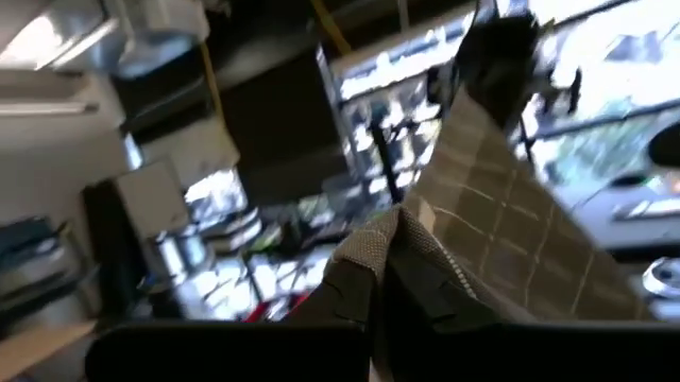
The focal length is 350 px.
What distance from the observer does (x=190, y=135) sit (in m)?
2.880

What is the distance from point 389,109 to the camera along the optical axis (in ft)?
8.050

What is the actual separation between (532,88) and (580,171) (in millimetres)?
2183

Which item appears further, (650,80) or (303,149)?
(303,149)

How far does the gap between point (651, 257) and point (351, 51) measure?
2113 millimetres

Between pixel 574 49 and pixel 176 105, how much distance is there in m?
2.844

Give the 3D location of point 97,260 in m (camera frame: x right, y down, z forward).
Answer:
(-2.211, 0.600, 3.065)

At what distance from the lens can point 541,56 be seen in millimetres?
389

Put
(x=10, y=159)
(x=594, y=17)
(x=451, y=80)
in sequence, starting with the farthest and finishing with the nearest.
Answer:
1. (x=10, y=159)
2. (x=594, y=17)
3. (x=451, y=80)

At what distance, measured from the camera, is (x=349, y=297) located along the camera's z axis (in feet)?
0.217

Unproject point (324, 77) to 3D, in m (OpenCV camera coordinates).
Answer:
(-0.133, -0.847, 2.506)

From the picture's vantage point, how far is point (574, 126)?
6.809 ft

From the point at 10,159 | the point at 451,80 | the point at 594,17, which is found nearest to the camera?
the point at 451,80

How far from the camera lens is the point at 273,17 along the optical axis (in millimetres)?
2485

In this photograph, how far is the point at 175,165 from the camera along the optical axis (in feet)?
9.796

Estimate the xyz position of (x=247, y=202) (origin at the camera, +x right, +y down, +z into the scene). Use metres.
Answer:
(-0.816, 0.070, 2.931)

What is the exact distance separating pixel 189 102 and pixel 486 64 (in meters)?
2.848

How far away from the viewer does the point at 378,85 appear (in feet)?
7.979

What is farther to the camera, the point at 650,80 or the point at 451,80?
the point at 650,80

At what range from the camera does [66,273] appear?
2.829 metres

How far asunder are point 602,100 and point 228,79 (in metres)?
2.533

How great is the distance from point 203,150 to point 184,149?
18.4 cm
